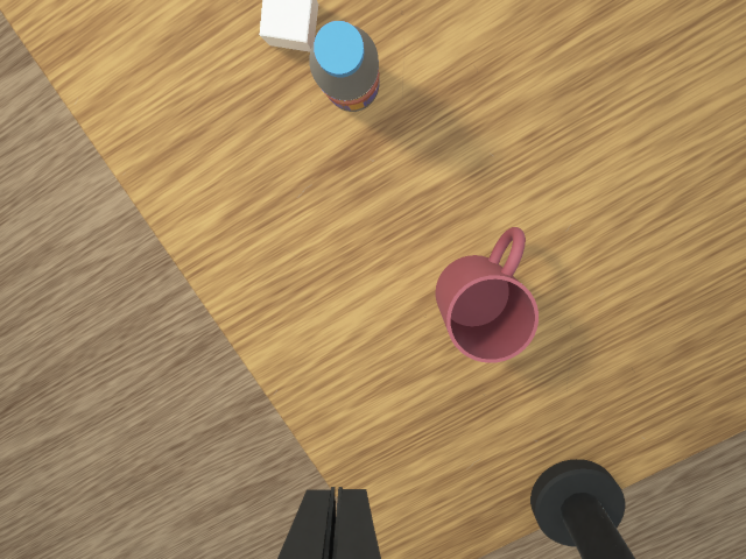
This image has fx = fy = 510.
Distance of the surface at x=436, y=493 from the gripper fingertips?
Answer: 41.6 centimeters
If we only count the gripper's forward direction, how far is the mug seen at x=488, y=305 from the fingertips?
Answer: 32.8 centimeters
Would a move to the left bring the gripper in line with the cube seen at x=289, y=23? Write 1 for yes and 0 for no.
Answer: 1
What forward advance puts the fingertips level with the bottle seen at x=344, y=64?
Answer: 19.9 centimeters
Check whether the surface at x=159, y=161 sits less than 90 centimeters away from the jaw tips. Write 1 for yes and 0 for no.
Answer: 1
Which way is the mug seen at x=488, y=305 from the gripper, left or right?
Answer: Right
